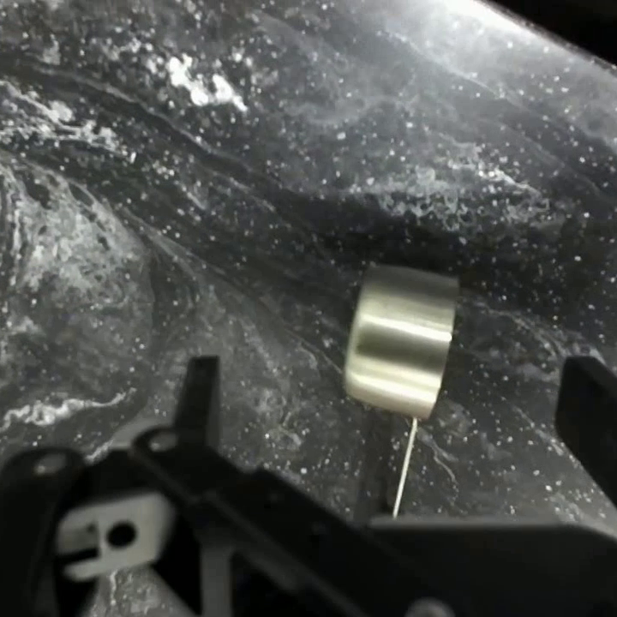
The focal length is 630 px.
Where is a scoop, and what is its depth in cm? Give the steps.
Pixel: (400, 343)
Endpoints: (344, 378), (436, 399)
Size in pixels = sqrt((436 - 344)**2 + (399 - 378)**2) = 94 px
True size ~ 2.5 cm
Distance = focal length * true size / size in pixels = 630 * 2.5 / 94 = 16.8 cm
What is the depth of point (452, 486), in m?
0.214
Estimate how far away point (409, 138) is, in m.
0.185
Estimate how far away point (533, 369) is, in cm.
19.7
